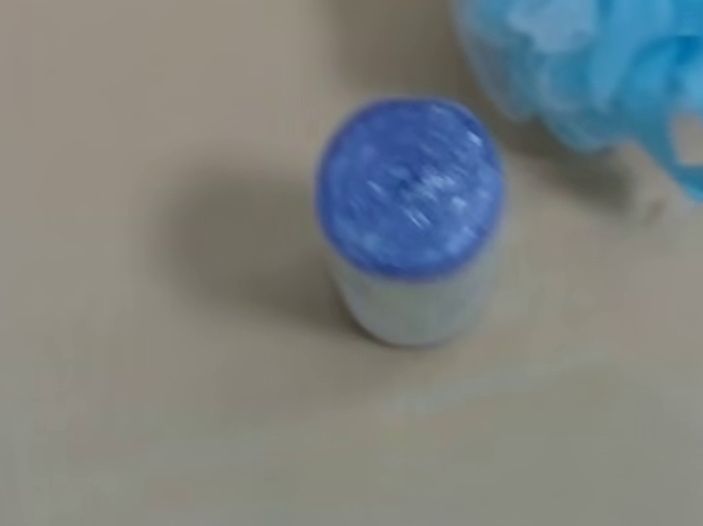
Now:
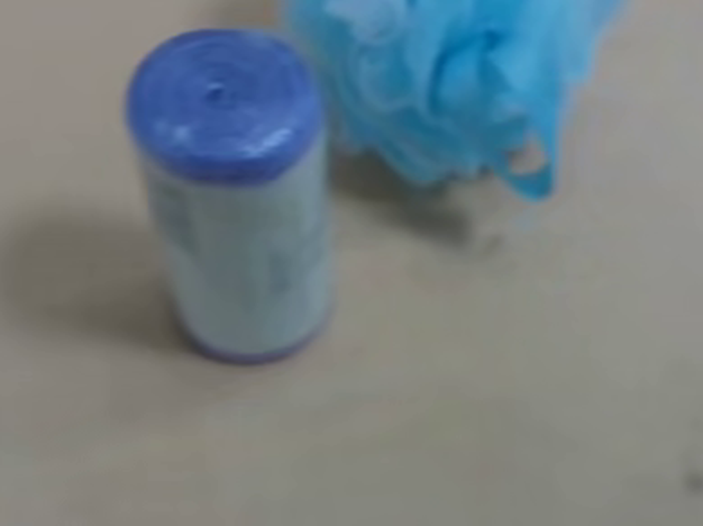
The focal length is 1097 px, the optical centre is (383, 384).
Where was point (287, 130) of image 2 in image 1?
[468, 230]
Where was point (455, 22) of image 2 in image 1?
[645, 35]
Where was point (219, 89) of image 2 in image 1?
[405, 178]
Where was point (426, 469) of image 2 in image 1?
[572, 465]
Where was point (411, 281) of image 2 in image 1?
[569, 256]
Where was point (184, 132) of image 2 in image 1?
[372, 240]
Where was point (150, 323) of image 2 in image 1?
[316, 296]
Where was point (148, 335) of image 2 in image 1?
[315, 310]
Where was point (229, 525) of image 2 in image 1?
[394, 512]
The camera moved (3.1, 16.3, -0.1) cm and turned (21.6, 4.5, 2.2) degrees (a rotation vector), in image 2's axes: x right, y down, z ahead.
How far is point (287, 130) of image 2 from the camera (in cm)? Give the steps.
Same point in image 1: (468, 230)
Lens distortion: small
With the camera's turn undone = (468, 230) rotated by (-21.6, -4.5, -2.2) degrees = (383, 648)
Shift in y = 648 − 130 = 518 px
Pixels from centre = 648 − 384 = 264 px
Depth = (focal length × move down − pixels from centre × move ahead) ÷ shift = (1097 × 16.3 − 264 × (-0.1)) ÷ 518 = (17881.1 − (-26.4)) ÷ 518 = 17907.5 ÷ 518 = 34.6 cm
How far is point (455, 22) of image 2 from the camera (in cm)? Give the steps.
Same point in image 1: (645, 35)
Lens distortion: small
With the camera's turn undone = (645, 35) rotated by (-21.6, -4.5, -2.2) degrees = (540, 454)
Shift in y = 454 − 22 = 432 px
Pixels from centre = 454 − 384 = 70 px
Depth = (focal length × move down − pixels from centre × move ahead) ÷ shift = (1097 × 16.3 − 70 × (-0.1)) ÷ 432 = (17881.1 − (-7)) ÷ 432 = 17888.1 ÷ 432 = 41.4 cm
